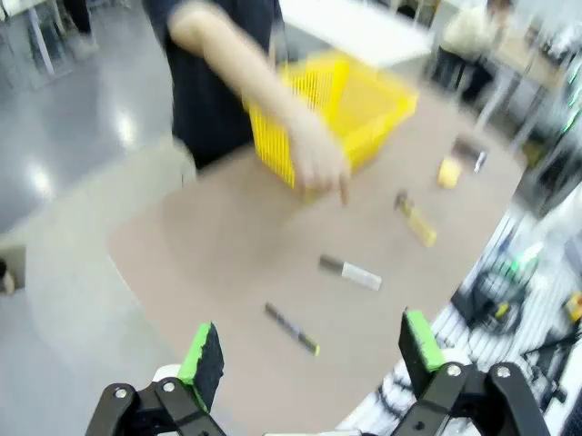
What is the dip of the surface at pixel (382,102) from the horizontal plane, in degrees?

83

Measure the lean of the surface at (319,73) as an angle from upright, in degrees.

8

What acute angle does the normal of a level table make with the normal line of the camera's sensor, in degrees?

32

